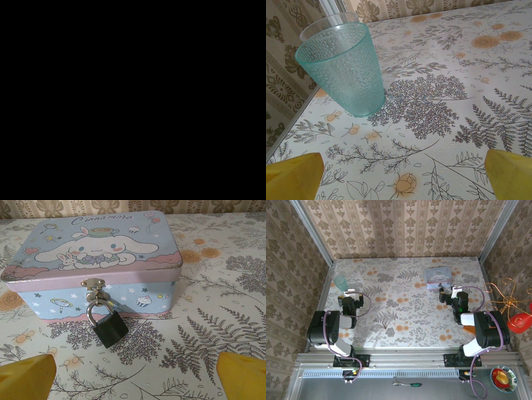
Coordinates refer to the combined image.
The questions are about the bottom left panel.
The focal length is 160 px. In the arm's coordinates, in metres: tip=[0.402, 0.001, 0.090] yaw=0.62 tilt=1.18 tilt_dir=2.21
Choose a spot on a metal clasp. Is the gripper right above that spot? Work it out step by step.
Metal clasp: at (92, 284)
Spot straight below the gripper: (140, 393)
Offset right in the image ≈ -0.041 m
Offset up in the image ≈ 0.078 m
Image right, in the arm's axes = (cos(yaw), sin(yaw)) = (cos(0.62), sin(0.62)) = (0.814, 0.581)
Image up, in the arm's axes = (-sin(yaw), cos(yaw)) = (-0.581, 0.814)
Move = offset right × image right + offset up × image up = -0.041 × (0.814, 0.581) + 0.078 × (-0.581, 0.814) = (-0.079, 0.040) m
Target = tip + move = (0.402, 0.001) + (-0.079, 0.040) = (0.323, 0.041) m
Length of the move = √((-0.079)² + 0.040²) = 0.089 m
Lined up (within 0.02 m)? 0.089 ≥ 0.02, so no
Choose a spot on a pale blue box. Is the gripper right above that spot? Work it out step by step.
Pale blue box: at (95, 254)
Spot straight below the gripper: (140, 393)
Offset right in the image ≈ -0.039 m
Offset up in the image ≈ 0.110 m
Image right, in the arm's axes = (cos(yaw), sin(yaw)) = (cos(0.62), sin(0.62)) = (0.814, 0.581)
Image up, in the arm's axes = (-sin(yaw), cos(yaw)) = (-0.581, 0.814)
Move = offset right × image right + offset up × image up = -0.039 × (0.814, 0.581) + 0.110 × (-0.581, 0.814) = (-0.096, 0.067) m
Target = tip + move = (0.402, 0.001) + (-0.096, 0.067) = (0.306, 0.068) m
Length of the move = √((-0.096)² + 0.067²) = 0.117 m
Lined up (within 0.02 m)? 0.117 ≥ 0.02, so no
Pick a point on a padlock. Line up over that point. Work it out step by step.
Padlock: at (109, 327)
Spot straight below the gripper: (140, 393)
Offset right in the image ≈ -0.030 m
Offset up in the image ≈ 0.057 m
Image right, in the arm's axes = (cos(yaw), sin(yaw)) = (cos(0.62), sin(0.62)) = (0.814, 0.581)
Image up, in the arm's axes = (-sin(yaw), cos(yaw)) = (-0.581, 0.814)
Move = offset right × image right + offset up × image up = -0.030 × (0.814, 0.581) + 0.057 × (-0.581, 0.814) = (-0.058, 0.029) m
Target = tip + move = (0.402, 0.001) + (-0.058, 0.029) = (0.344, 0.030) m
Length of the move = √((-0.058)² + 0.029²) = 0.065 m
Lined up before moving (within 0.02 m)? 0.065 ≥ 0.02, so no
